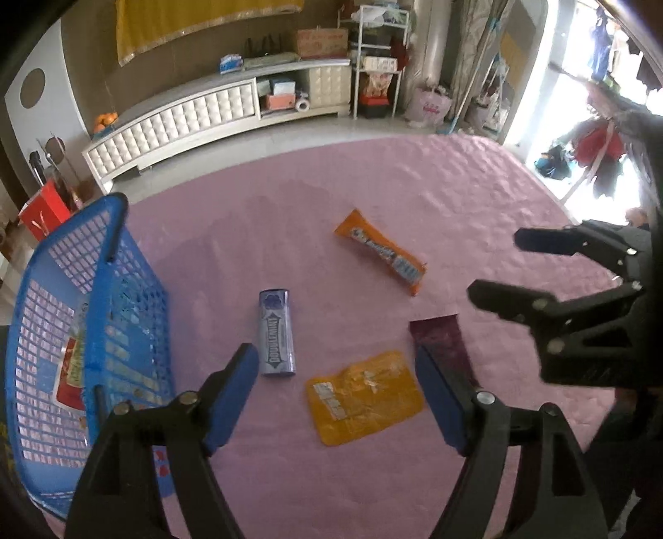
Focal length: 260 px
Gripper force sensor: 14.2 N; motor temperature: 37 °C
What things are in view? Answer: Basket, small packages, pink cloth, gripper jaws, white cabinet, shelf rack, hanging clothes
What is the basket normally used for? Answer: Holding and carrying items
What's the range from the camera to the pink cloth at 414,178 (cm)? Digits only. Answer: 35.7
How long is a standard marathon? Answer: About 42.2 kilometres
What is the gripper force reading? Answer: The gripper force reading is 14.2 N.
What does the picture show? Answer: Black gripper jaws reach over a pink-covered surface with several small packages and a plastic basket, in a room with a white cabinet behind.
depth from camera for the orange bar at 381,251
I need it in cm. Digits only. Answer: 24.9
